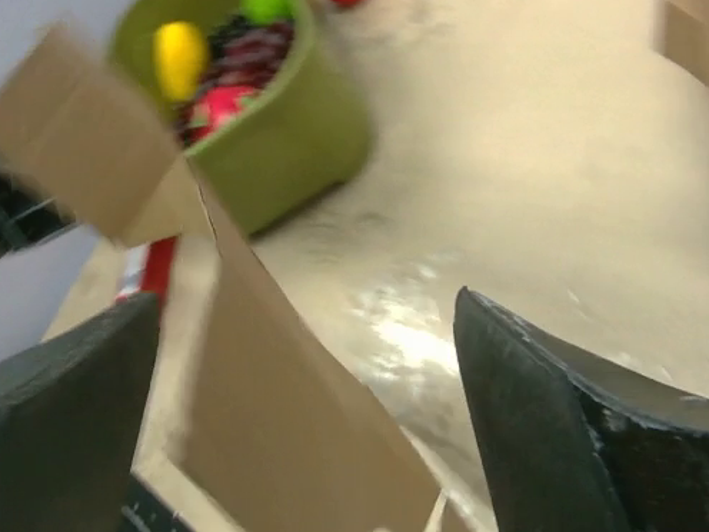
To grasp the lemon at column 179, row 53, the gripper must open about 7 cm.
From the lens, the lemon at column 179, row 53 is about 75 cm away.
